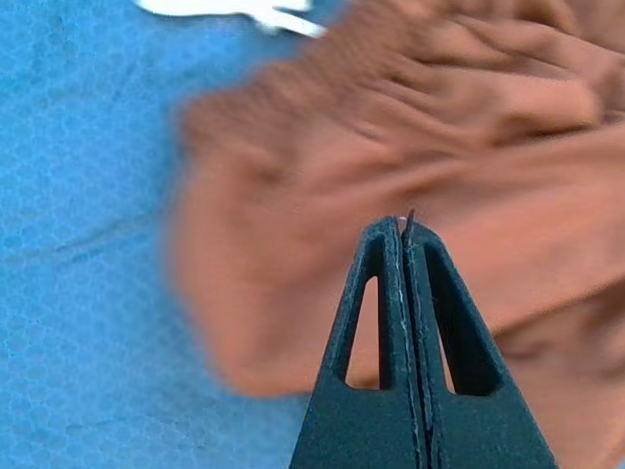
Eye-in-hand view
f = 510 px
Operator: i need the depth for the spot at pixel 583,109
Robot: 25.0 centimetres
Operator: How far away from the viewer does the spot at pixel 125,441 sit?
Robot: 22.8 centimetres
Operator: Please verify whether the lens is less than 10 centimetres from the spot at pixel 188,443. True or false?
Robot: False
Operator: How much distance separates the camera from the spot at pixel 116,115?
Robot: 23.8 centimetres
